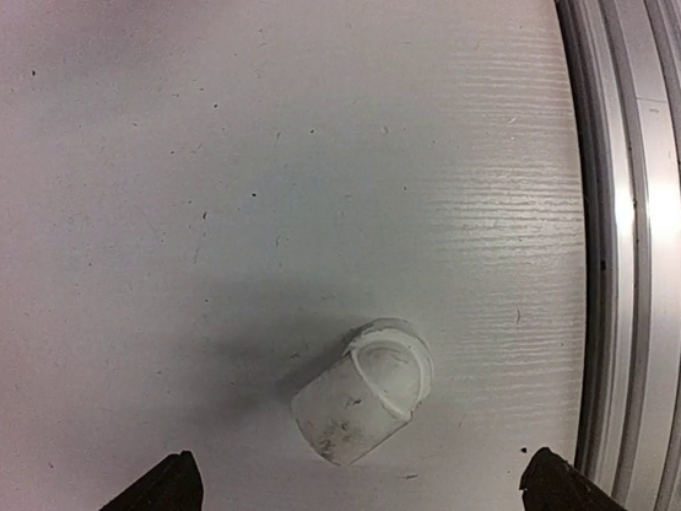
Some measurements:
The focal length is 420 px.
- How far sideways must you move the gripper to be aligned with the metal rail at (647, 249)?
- Approximately 13 centimeters to the right.
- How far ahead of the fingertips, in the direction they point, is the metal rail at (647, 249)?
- Around 9 centimeters to go.
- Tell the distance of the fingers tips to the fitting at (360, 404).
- 4 centimeters from the fingertips.
